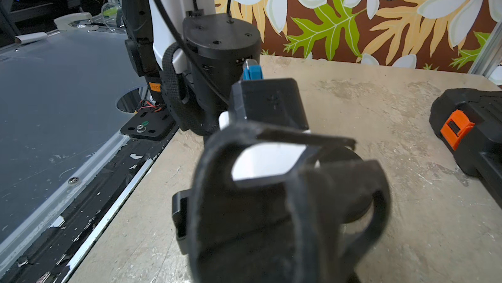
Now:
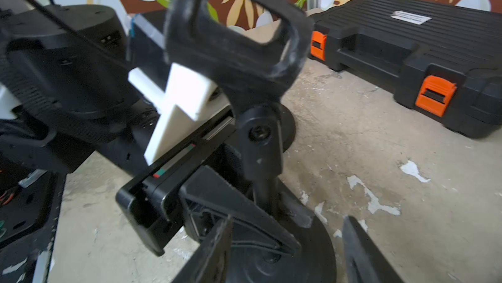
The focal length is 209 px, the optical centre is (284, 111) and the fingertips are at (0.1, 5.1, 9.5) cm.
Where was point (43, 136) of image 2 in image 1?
[182, 97]
